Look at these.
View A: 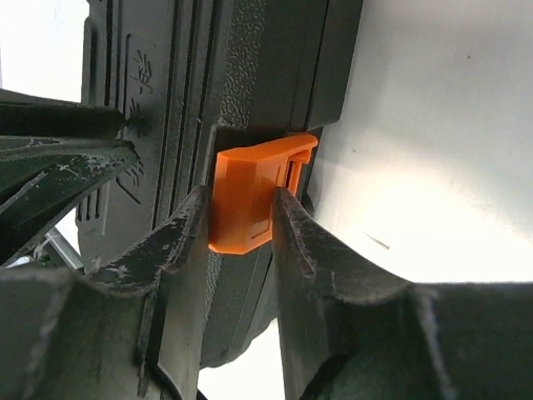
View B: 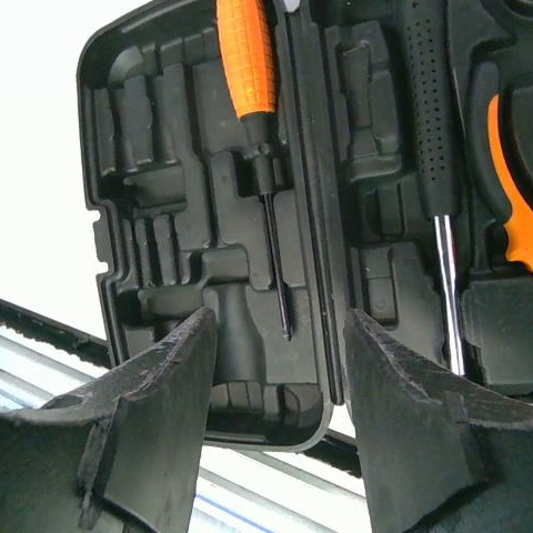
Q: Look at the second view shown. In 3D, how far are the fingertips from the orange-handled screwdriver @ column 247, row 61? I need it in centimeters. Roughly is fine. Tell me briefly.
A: About 14 centimeters.
